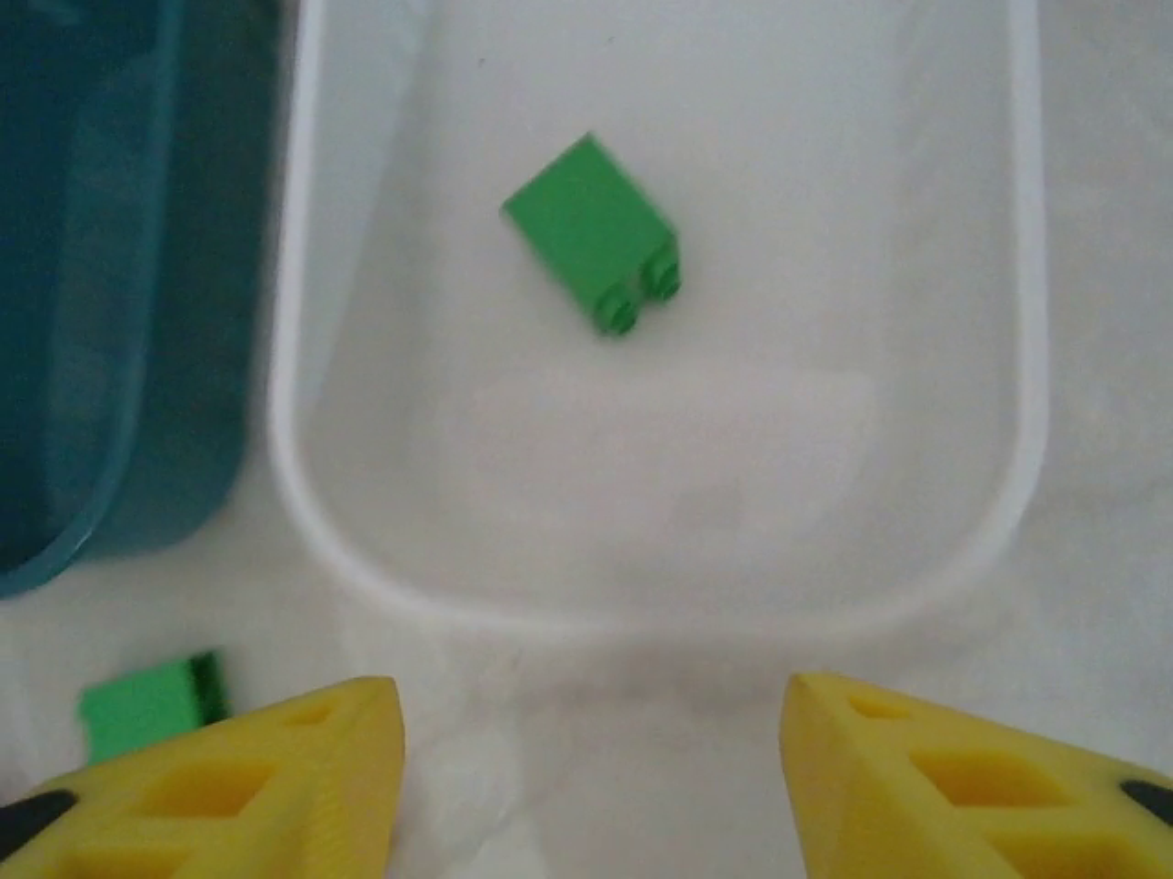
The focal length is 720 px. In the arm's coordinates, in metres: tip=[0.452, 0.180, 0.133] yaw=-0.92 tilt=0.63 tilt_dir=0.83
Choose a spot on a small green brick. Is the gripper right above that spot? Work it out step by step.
Small green brick: pixel (592, 233)
Spot straight below the gripper: (642, 625)
Offset right in the image ≈ -0.008 m
Offset up in the image ≈ 0.104 m
Image right, in the arm's axes = (cos(yaw), sin(yaw)) = (cos(-0.92), sin(-0.92)) = (0.606, -0.796)
Image up, in the arm's axes = (-sin(yaw), cos(yaw)) = (0.796, 0.606)
Move = offset right · image right + offset up · image up = -0.008 · (0.606, -0.796) + 0.104 · (0.796, 0.606) = (0.078, 0.069) m
Goal = tip + move = (0.452, 0.180) + (0.078, 0.069) = (0.530, 0.249) m
Distance to move = √(0.078² + 0.069²) = 0.104 m
Lined up (within 0.02 m)? 0.104 ≥ 0.02, so no
